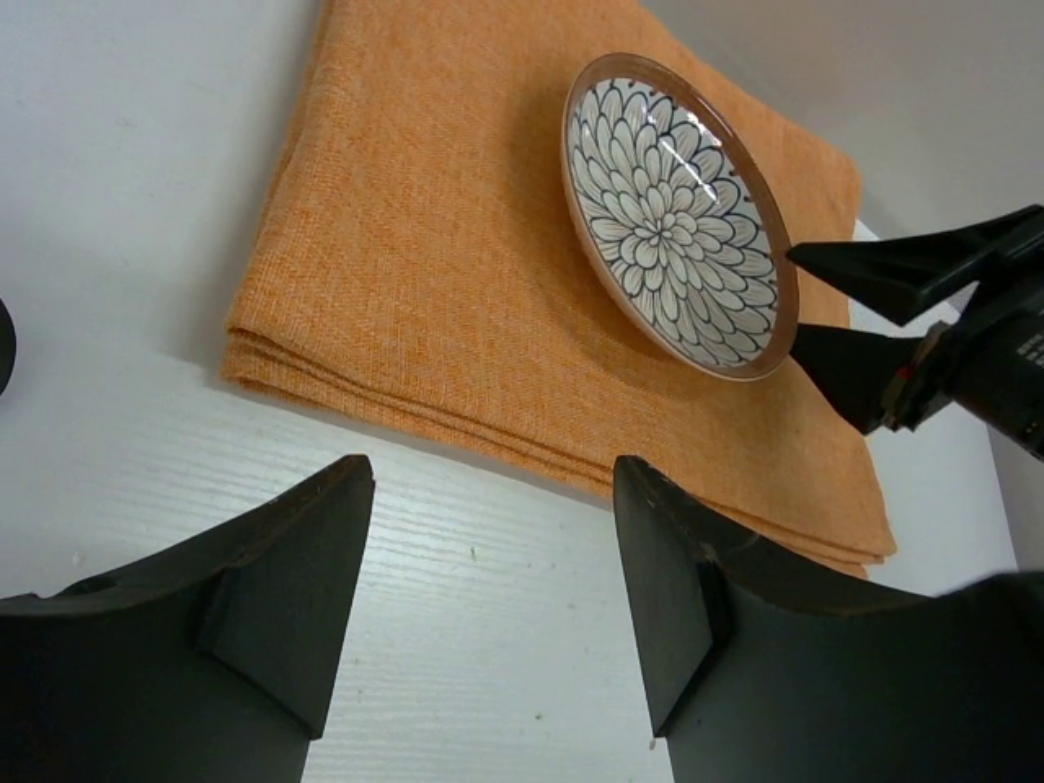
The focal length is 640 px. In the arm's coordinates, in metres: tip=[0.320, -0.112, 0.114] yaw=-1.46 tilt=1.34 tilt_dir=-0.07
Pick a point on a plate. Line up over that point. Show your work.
Plate: pixel (672, 207)
Spot straight below the gripper: (330, 540)
Error right in the picture ~ 0.192 m
Error up in the picture ~ 0.228 m
Picture right, in the arm's axes = (cos(yaw), sin(yaw)) = (cos(-1.46), sin(-1.46)) = (0.111, -0.994)
Picture up, in the arm's axes = (-sin(yaw), cos(yaw)) = (0.994, 0.111)
Move = error right * picture right + error up * picture up = 0.192 * (0.111, -0.994) + 0.228 * (0.994, 0.111) = (0.248, -0.166) m
Goal = tip + move = (0.320, -0.112) + (0.248, -0.166) = (0.568, -0.278) m
Length of the move = sqrt(0.248**2 + (-0.166)**2) = 0.298 m
Lined up before moving (within 0.02 m)? 0.298 >= 0.02, so no
